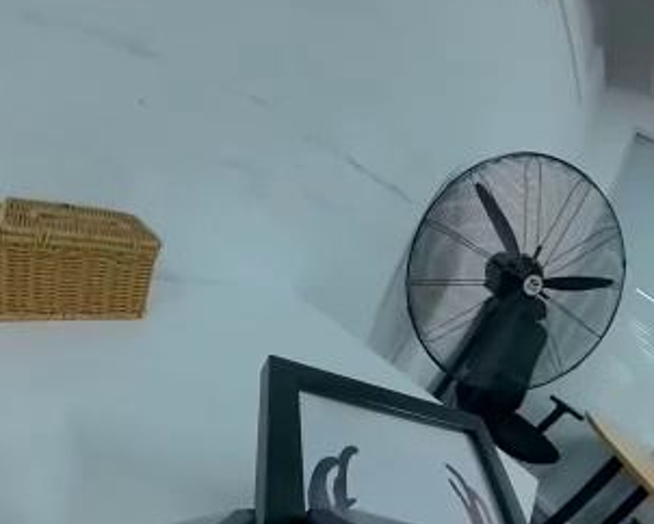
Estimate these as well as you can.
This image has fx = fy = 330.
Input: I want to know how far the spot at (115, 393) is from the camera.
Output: Looking through the camera, the spot at (115, 393) is about 8.6 inches away.
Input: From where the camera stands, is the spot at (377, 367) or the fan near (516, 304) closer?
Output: The spot at (377, 367) and the fan near (516, 304) differ in depth, and the closer of them is the spot at (377, 367).
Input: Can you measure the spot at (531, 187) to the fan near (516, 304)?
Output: The 3D distance between the spot at (531, 187) and the fan near (516, 304) comes to 13.8 inches.
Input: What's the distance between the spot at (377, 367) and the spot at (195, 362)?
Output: The estimated distance from the spot at (195, 362) to the spot at (377, 367) is 12.5 inches.
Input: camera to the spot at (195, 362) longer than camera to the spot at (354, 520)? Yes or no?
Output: yes
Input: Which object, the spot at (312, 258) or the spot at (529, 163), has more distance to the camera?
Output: Checking the spot at (312, 258) against the spot at (529, 163), the farther from the camera turns out to be the spot at (529, 163).
